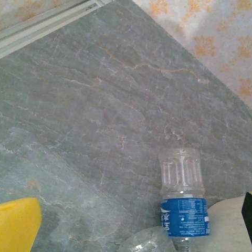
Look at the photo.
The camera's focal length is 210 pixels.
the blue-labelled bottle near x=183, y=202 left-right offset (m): right: 0.056
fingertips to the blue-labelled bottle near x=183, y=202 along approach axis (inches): 5.1
